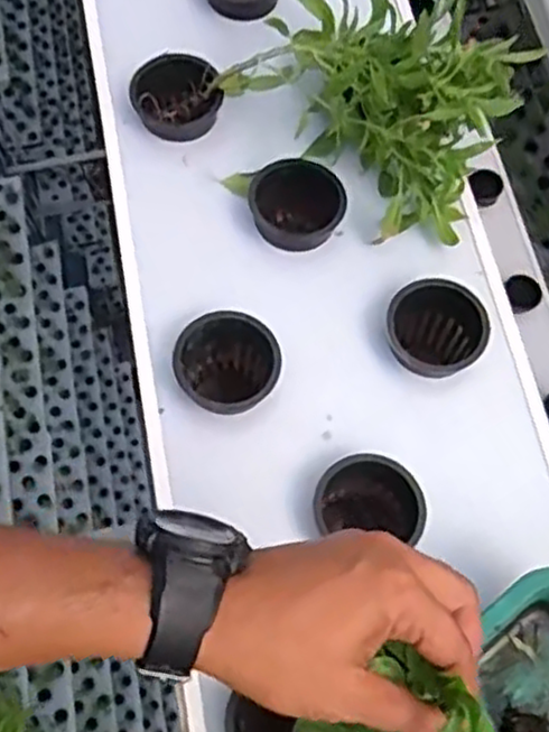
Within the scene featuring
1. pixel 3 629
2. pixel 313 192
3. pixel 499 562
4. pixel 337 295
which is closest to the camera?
pixel 3 629

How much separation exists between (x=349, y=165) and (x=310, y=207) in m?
0.059

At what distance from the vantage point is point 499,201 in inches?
63.04

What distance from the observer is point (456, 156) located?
622mm

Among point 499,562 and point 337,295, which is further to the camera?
point 337,295

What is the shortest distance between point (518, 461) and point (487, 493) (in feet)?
0.110

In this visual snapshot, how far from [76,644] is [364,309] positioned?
377mm

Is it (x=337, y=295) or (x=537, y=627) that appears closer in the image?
(x=537, y=627)

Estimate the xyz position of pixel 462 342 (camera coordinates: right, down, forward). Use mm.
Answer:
(154, -19, 657)

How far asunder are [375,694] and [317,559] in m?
0.061

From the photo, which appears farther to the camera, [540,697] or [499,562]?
[499,562]

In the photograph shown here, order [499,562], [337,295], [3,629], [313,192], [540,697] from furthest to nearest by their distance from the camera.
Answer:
[313,192]
[337,295]
[499,562]
[540,697]
[3,629]

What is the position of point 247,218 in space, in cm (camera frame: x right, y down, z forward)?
(-2.2, -12.1, 66.0)

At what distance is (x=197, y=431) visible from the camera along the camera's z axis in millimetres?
597

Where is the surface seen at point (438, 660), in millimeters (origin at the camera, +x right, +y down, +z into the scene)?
(70, 125, 333)

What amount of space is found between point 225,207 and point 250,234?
3.1 cm

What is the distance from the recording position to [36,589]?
30.4cm

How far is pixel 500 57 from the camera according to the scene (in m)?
0.636

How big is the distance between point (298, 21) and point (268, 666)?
0.612 metres

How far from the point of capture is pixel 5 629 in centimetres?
30.2

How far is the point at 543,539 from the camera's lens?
0.565 m

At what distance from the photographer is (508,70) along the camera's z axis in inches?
25.23

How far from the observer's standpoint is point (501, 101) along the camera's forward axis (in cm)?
60.8
